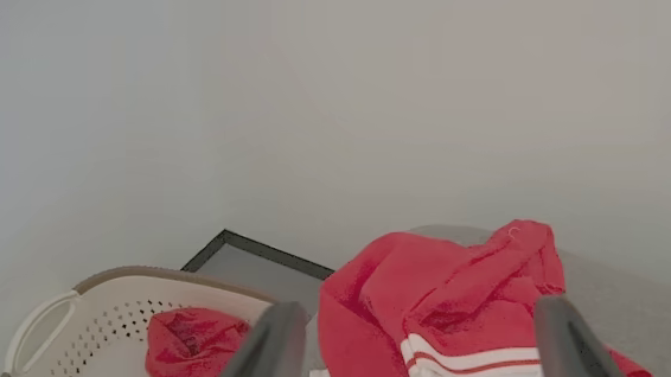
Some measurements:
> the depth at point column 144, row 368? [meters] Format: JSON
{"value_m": 0.757}
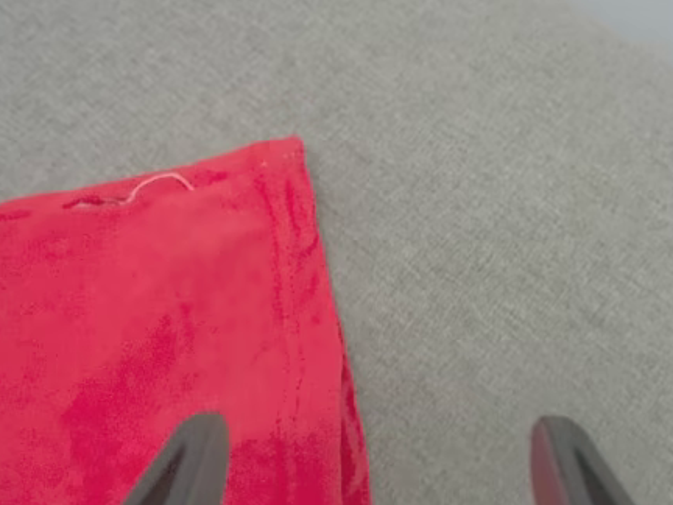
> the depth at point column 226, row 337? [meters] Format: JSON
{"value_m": 0.241}
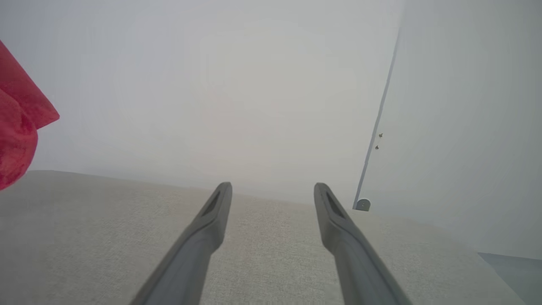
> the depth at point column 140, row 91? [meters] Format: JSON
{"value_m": 0.584}
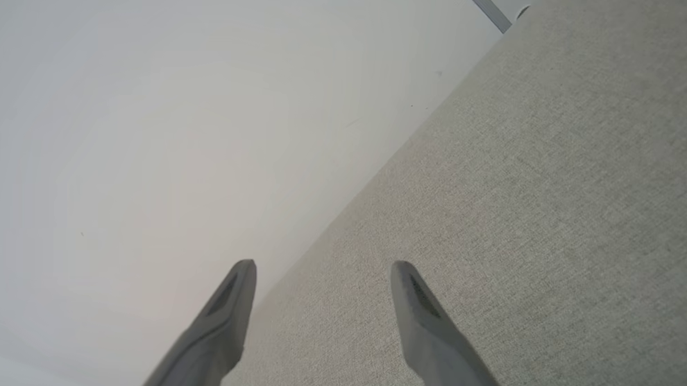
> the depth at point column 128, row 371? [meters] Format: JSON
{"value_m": 0.896}
